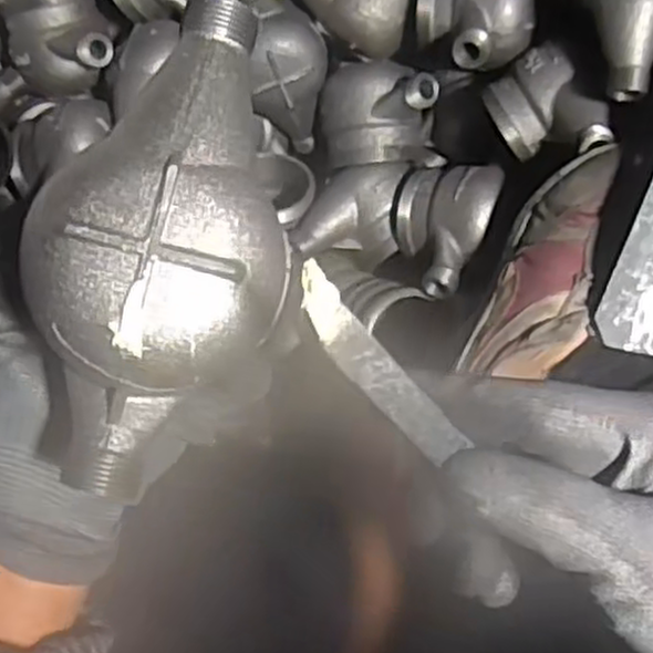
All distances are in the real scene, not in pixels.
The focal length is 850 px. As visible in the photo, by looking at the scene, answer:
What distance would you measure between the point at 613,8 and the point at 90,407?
1.411ft

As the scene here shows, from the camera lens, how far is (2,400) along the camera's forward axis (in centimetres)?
28.7

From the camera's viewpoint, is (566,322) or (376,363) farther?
(566,322)

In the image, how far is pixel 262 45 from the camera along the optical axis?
63.1 centimetres

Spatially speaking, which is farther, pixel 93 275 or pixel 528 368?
pixel 528 368

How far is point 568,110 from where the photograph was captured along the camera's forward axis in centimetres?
58.5

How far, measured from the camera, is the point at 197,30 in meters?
0.27

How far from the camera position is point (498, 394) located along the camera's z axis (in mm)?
240

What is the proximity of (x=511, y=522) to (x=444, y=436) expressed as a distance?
0.03 m

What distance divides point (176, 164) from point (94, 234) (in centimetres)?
3.1

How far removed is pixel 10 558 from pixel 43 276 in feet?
0.35

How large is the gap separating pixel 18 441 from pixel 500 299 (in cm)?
34.6

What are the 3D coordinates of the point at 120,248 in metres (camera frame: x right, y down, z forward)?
(-0.058, -0.022, 0.238)

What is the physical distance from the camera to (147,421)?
0.884 feet

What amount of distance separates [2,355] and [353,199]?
1.335 ft

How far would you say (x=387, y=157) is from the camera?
2.181 feet

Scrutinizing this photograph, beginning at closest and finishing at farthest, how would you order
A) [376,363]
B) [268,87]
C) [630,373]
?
[376,363] → [630,373] → [268,87]

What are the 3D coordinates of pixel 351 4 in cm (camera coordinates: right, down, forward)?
(1.8, -23.9, 62.8)

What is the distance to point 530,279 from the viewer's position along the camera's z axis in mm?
540

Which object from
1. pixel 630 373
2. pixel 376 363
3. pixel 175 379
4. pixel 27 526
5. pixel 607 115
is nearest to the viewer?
pixel 376 363

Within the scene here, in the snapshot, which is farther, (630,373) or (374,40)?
(374,40)

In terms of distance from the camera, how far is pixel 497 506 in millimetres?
238

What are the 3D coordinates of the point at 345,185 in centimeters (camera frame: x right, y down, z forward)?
(1.5, -11.0, 66.0)
